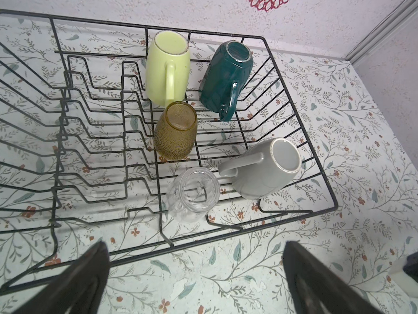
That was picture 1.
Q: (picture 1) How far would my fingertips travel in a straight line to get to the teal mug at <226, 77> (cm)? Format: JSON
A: {"value_cm": 28.6}
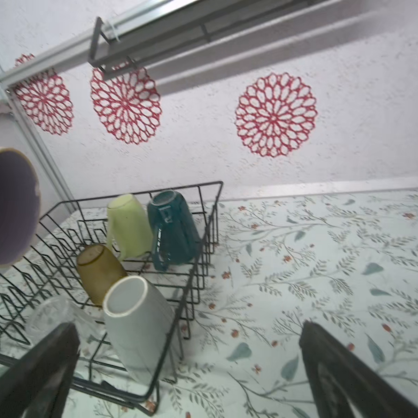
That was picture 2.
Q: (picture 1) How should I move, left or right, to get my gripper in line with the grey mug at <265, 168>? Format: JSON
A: {"value": "right"}
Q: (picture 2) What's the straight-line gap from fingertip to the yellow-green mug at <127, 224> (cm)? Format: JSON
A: {"value_cm": 37.9}
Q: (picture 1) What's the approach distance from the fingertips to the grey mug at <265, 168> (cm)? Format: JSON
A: {"value_cm": 16.4}
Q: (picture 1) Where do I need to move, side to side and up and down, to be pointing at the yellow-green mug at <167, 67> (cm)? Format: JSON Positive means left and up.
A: {"left_cm": 4.5, "up_cm": 5.9}
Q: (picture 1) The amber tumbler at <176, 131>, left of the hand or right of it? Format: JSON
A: {"value": "left"}
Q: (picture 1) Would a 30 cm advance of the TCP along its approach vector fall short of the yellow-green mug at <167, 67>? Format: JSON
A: {"value": false}
